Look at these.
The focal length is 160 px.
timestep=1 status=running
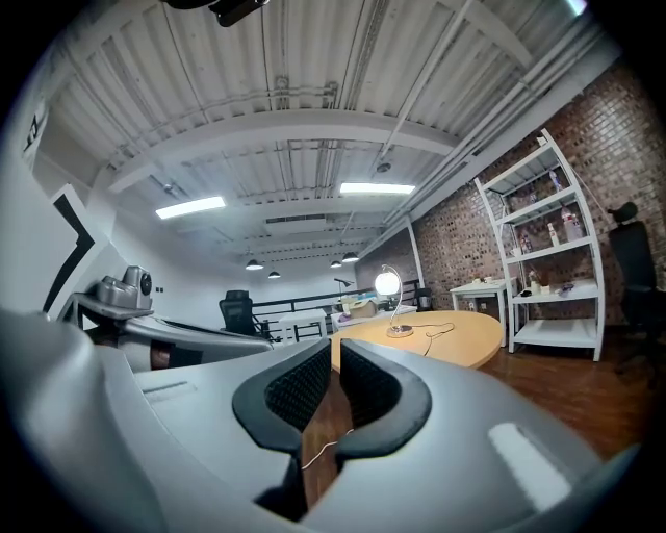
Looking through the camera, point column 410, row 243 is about 12 ft away.
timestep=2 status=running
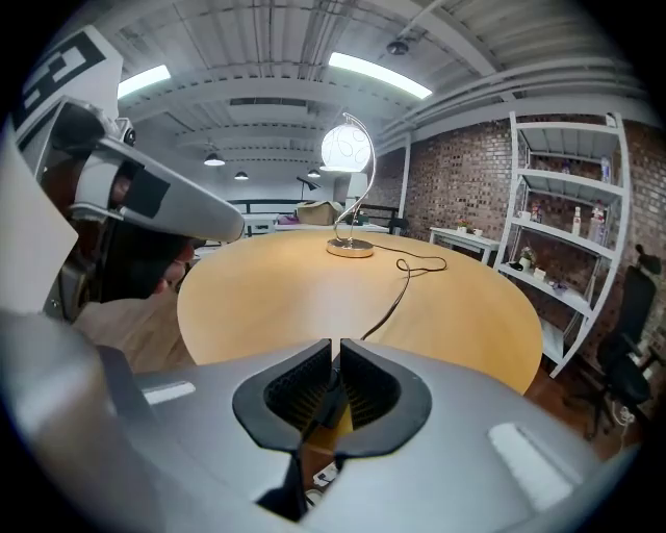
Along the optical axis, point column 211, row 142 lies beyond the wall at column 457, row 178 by 4 ft.
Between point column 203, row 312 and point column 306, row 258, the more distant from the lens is point column 306, row 258.
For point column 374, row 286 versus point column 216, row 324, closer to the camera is point column 216, row 324.
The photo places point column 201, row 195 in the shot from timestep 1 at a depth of 7 ft.
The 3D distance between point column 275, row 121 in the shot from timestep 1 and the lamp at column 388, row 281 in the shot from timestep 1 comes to 6 ft.
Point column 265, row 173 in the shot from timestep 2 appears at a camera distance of 15 ft.
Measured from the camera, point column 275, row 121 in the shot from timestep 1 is 4 ft away.
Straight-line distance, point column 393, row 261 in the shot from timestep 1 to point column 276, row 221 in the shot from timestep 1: 12 ft.
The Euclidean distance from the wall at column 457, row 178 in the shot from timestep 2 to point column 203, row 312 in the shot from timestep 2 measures 10 ft.
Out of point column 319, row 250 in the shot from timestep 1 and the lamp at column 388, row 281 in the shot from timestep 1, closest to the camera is the lamp at column 388, row 281 in the shot from timestep 1.
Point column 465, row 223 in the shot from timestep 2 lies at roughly 6 ft from the camera.
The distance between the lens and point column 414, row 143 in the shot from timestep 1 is 5 ft.
